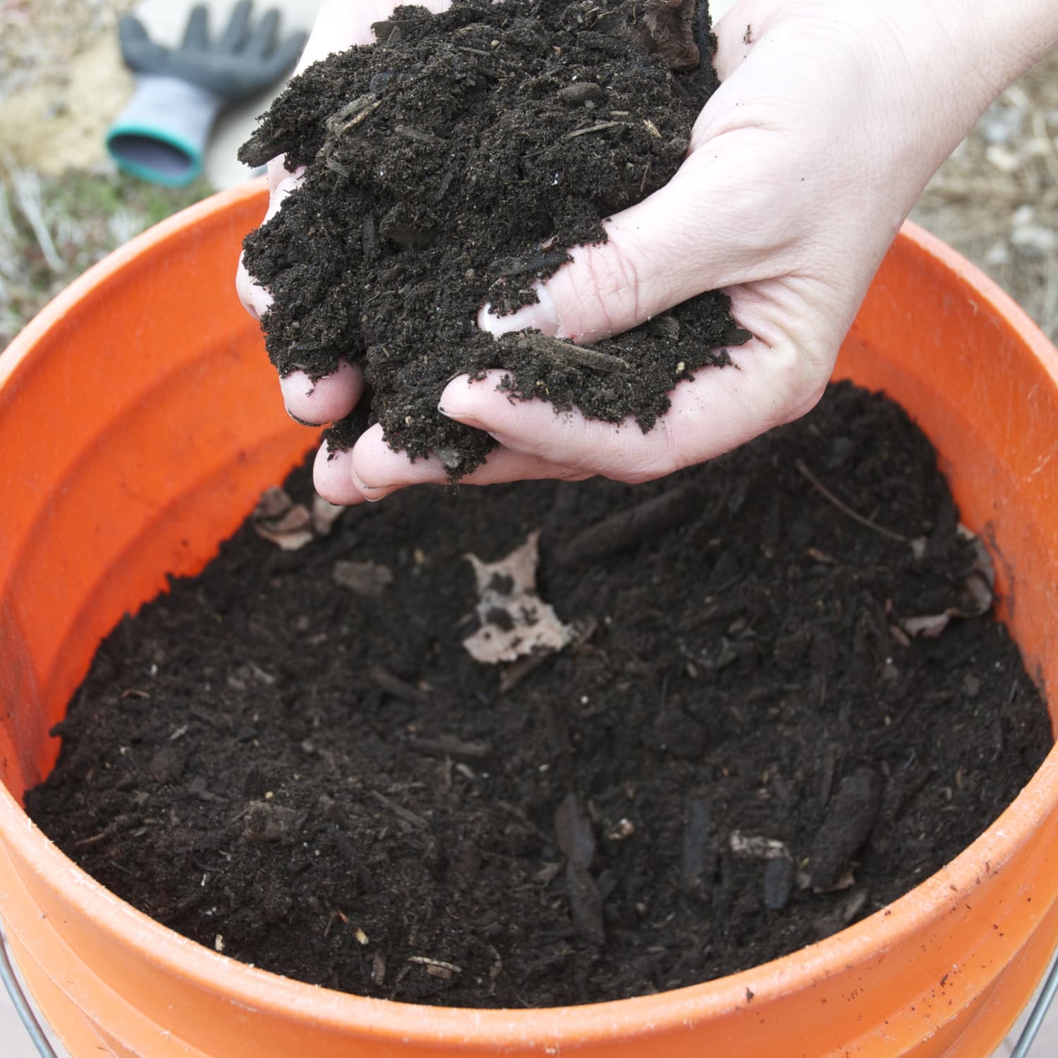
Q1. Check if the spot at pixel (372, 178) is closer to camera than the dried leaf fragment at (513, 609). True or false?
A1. true

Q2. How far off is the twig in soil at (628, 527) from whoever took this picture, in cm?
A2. The twig in soil at (628, 527) sits about 46.3 cm away.

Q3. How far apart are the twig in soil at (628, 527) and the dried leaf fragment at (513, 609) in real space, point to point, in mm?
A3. It comes to 42 mm.

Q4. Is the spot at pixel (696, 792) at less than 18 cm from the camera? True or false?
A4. false

